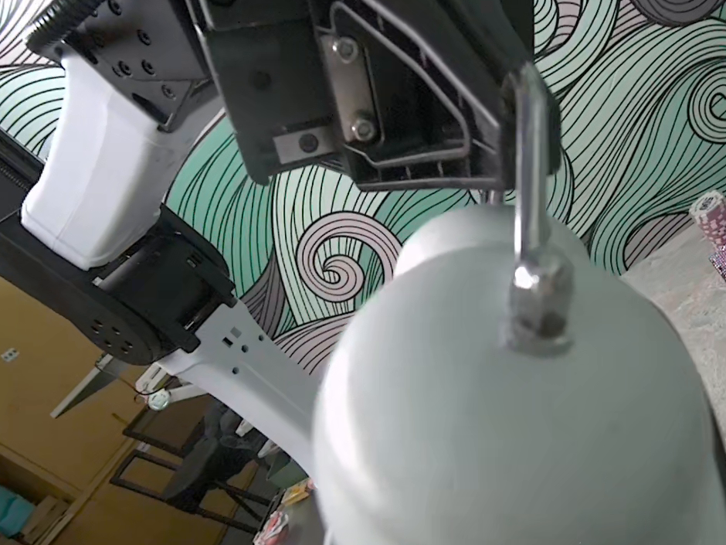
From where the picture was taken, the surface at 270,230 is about 32.8 in away.
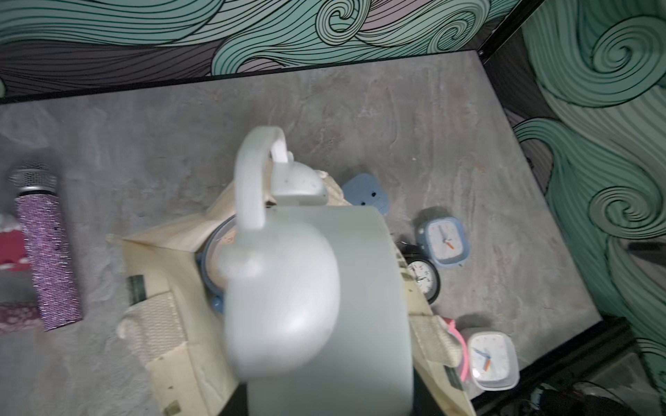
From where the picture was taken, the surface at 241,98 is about 19.1 in away.
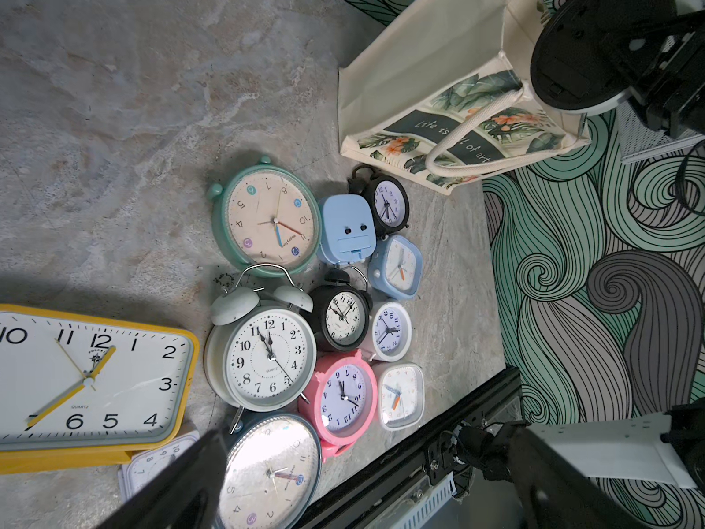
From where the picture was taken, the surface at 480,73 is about 11.9 in away.
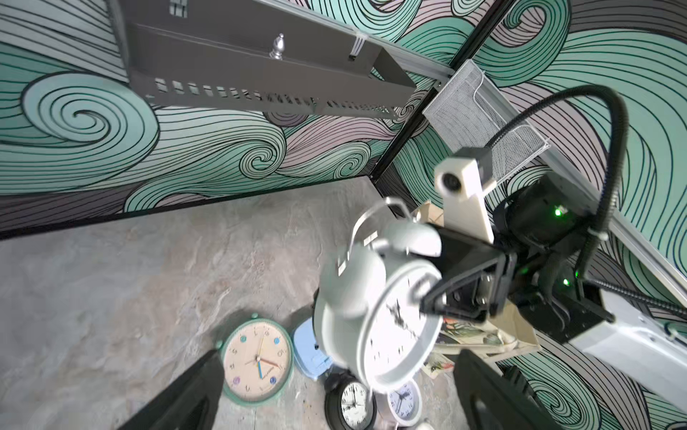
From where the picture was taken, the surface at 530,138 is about 21.9 in away.
